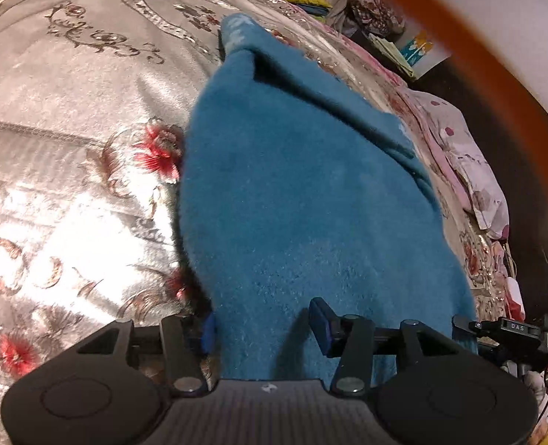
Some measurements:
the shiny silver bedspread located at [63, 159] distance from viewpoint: 12.6 cm.
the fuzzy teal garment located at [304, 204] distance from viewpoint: 20.9 cm.
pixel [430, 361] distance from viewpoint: 6.1 cm.
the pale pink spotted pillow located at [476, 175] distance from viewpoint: 71.3 cm.
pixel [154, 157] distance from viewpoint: 16.3 cm.
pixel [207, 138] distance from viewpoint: 17.8 cm.
